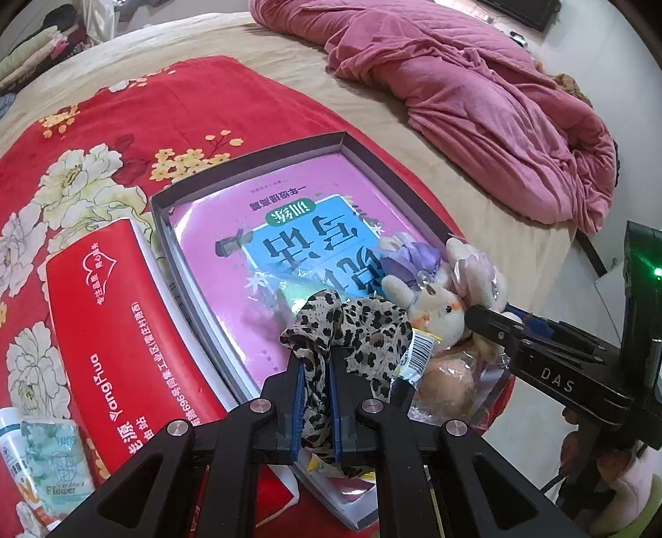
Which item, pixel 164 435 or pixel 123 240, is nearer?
pixel 164 435

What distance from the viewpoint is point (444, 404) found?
0.154 m

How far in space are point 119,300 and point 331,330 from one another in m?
0.103

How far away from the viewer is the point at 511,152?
12.73 inches

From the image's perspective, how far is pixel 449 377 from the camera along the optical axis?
160 mm

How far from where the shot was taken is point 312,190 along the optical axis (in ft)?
0.870

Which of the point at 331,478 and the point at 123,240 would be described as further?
the point at 331,478

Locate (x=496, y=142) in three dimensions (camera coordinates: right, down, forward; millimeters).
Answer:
(253, -195, 323)

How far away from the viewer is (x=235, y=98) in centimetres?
34.2

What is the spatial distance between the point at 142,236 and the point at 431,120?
1.367 ft

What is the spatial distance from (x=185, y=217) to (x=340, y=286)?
151 mm

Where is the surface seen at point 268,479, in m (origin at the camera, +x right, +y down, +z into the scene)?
(-0.025, 0.086, 0.084)

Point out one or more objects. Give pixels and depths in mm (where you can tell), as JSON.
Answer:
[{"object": "leopard-print cloth", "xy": [359, 328], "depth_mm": 128}, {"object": "shallow grey box", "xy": [245, 158], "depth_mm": 238}, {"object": "red tissue box", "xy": [119, 325], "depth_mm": 94}, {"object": "wipes pack", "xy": [57, 455]}, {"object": "pink quilt", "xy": [476, 93], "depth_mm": 306}, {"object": "white bottle", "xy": [6, 429]}]

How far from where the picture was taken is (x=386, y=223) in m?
0.265

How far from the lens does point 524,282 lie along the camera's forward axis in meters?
0.297

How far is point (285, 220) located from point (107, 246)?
15.7 centimetres

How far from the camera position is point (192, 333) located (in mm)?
119

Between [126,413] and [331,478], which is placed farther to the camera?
[331,478]
